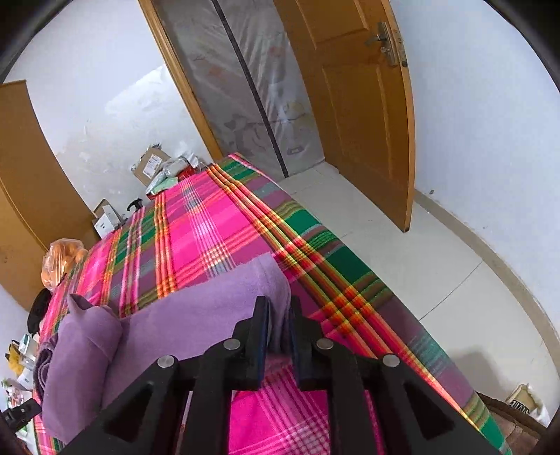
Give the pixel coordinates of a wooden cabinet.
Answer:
(25, 181)

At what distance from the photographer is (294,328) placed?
0.088 m

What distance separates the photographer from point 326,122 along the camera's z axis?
1.337 metres

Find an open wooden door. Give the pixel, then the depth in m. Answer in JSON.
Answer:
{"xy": [364, 114], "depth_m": 0.857}

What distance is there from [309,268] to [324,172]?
1618 millimetres

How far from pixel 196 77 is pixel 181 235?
139.6 cm

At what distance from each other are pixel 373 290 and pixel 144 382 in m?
0.154

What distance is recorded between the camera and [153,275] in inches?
10.00

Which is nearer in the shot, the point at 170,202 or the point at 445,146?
the point at 170,202

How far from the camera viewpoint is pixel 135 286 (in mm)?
251

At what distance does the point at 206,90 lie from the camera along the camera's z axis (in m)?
1.126

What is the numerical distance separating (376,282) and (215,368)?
13.4 centimetres

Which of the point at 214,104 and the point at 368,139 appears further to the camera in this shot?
the point at 214,104

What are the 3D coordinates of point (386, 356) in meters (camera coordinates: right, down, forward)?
(0.040, 0.041, 0.065)

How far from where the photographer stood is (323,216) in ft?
4.266

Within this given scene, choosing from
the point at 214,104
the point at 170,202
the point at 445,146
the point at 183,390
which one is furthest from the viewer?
the point at 214,104

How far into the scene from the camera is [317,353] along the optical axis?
7.2cm

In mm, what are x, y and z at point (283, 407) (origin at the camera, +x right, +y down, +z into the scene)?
(4, 106, 112)

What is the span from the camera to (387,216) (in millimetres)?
1112
